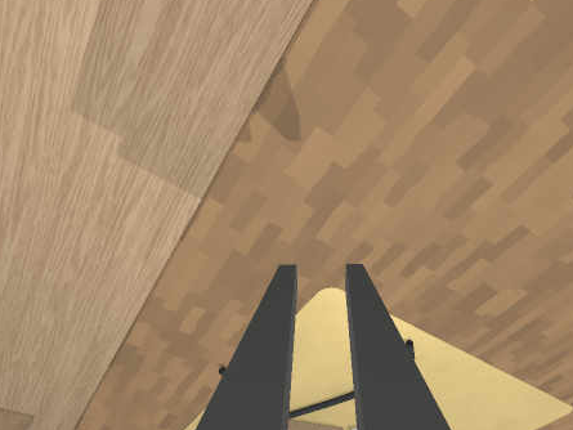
So how far away from us is point (x=35, y=201) in this picture?
Answer:
1.27 metres
So how far away from us is point (x=447, y=256) in this picture?
Answer:
0.24 metres
So how far away from us is point (x=117, y=236) in this picture?
Answer:
1.33 metres
So how far away from us is point (x=0, y=210) in this picture?
Answer:
1.30 metres
So how far away from us is point (x=572, y=149) in this picture?
Answer:
0.19 metres
So how far away from us is point (x=32, y=336) in this picture?
Answer:
1.68 metres
How far is point (x=432, y=168) from me, looking through this camera?
Answer:
0.21 metres
What's the 3D distance point (x=117, y=236) to point (x=447, y=256)?
Answer:
1.31 metres
